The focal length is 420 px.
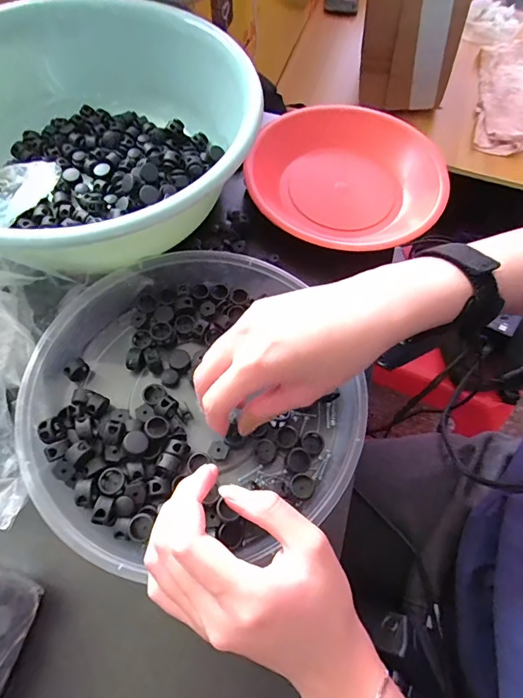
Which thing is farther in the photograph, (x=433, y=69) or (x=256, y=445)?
(x=433, y=69)

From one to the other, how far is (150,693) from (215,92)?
481 millimetres

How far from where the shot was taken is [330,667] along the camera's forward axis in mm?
214

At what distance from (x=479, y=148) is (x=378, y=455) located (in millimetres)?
670

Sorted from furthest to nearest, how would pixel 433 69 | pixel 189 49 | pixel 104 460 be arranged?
pixel 433 69
pixel 189 49
pixel 104 460

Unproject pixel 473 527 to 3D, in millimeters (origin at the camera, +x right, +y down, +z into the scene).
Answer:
(179, 150, 352)

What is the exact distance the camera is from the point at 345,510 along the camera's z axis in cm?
29.5

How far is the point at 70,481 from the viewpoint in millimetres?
282

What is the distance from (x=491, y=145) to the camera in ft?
2.635

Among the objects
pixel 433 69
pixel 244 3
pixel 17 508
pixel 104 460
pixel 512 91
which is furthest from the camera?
pixel 512 91

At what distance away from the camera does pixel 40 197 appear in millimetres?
397

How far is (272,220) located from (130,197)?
0.135 m

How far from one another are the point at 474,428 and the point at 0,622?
676mm

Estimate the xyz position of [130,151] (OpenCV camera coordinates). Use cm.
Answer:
(-13.4, -20.1, 42.4)

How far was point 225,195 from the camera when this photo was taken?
428 mm

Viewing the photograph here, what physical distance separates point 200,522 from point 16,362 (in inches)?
8.40

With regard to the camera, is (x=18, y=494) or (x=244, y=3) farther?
(x=244, y=3)

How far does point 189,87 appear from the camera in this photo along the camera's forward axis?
1.406ft

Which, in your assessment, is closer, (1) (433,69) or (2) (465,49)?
(1) (433,69)

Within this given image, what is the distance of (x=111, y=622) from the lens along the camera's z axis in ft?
0.861

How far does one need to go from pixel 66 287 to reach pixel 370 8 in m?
0.683

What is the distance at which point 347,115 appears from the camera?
17.98 inches

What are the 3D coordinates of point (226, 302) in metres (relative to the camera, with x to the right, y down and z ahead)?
(-0.030, -0.039, 0.353)
